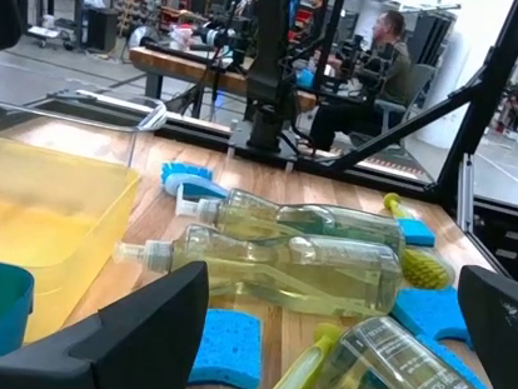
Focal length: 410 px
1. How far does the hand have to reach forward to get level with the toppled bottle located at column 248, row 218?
29 cm
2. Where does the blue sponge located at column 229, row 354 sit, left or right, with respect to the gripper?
left
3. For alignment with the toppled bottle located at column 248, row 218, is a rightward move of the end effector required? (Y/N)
N
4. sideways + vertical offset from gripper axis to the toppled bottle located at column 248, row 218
7 cm left, then 9 cm down
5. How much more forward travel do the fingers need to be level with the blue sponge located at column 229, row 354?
15 cm
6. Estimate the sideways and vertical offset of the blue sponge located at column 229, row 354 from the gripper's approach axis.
7 cm left, then 15 cm down
